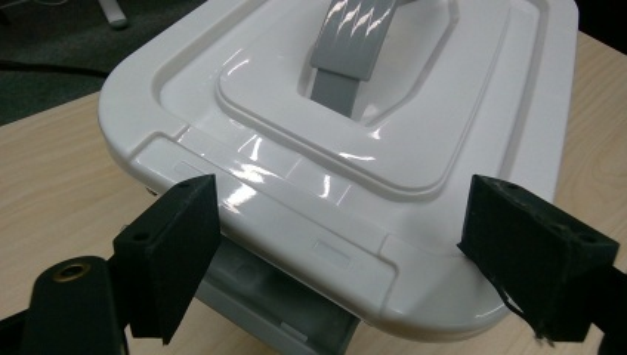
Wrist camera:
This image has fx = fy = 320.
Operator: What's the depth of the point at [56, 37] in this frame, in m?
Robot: The depth is 1.30 meters.
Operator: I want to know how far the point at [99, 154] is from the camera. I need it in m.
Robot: 0.26 meters, roughly.
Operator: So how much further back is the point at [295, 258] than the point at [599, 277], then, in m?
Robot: The point at [295, 258] sits 0.03 meters further back.
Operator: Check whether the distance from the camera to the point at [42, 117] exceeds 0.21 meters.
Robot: Yes.
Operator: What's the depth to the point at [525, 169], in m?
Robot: Estimated at 0.14 meters.
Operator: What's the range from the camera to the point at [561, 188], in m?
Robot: The point at [561, 188] sits about 0.28 meters away.
